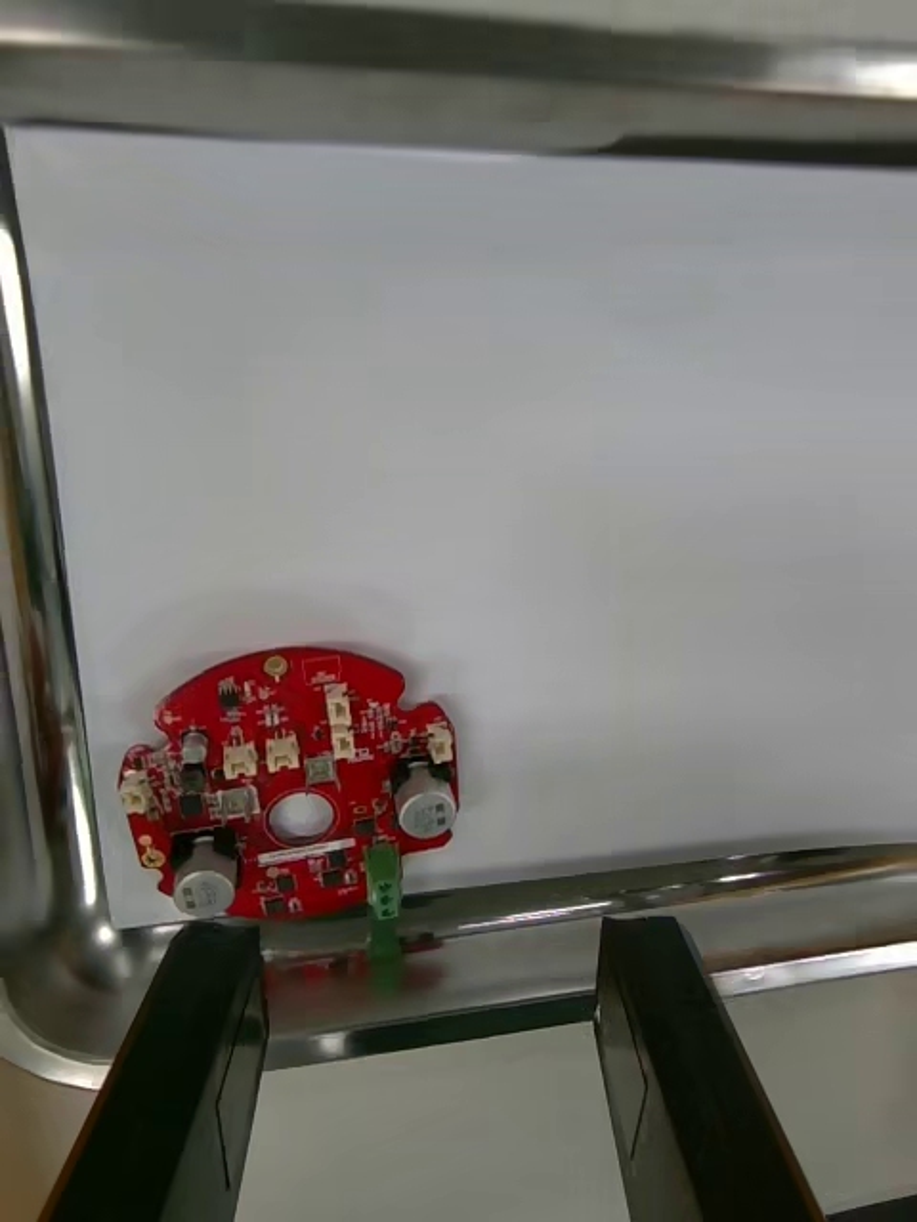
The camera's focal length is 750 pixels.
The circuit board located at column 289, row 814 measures 91 mm across.
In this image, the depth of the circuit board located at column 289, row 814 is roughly 212 mm.
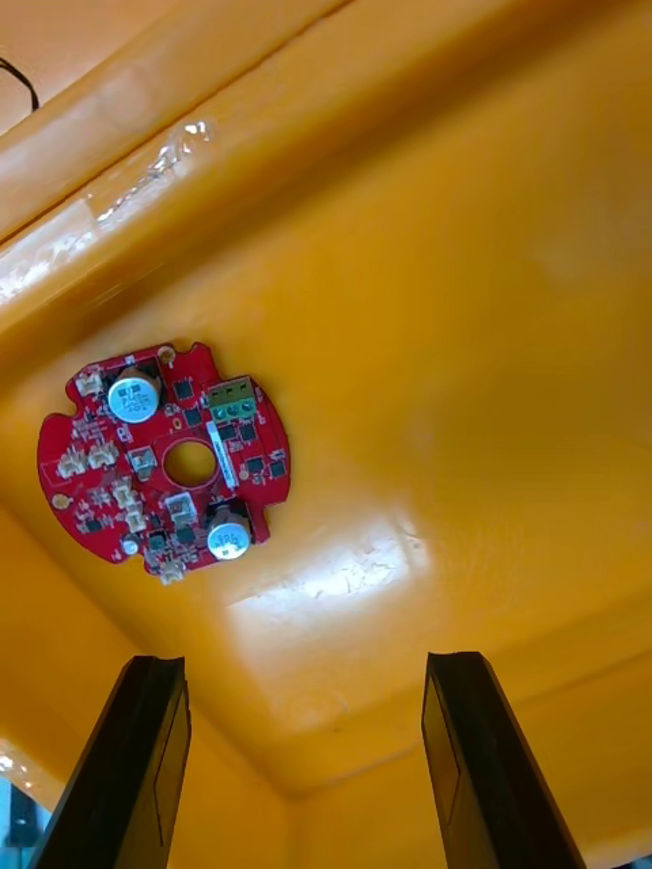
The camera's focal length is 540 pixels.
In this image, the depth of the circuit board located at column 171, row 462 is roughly 201 mm.
